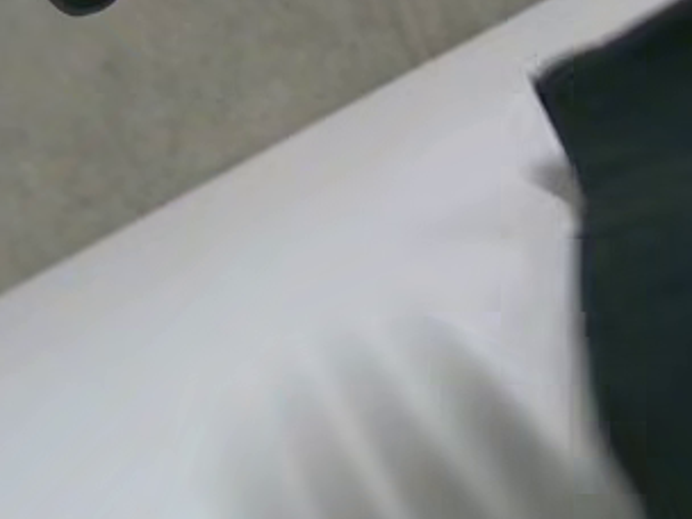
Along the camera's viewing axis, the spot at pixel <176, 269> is 553 millimeters out.
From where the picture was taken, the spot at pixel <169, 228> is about 623 millimeters away.
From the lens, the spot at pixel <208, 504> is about 329 millimeters away.
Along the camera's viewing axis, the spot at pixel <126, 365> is 461 millimeters out.
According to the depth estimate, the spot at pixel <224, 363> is 421 millimeters from the camera.
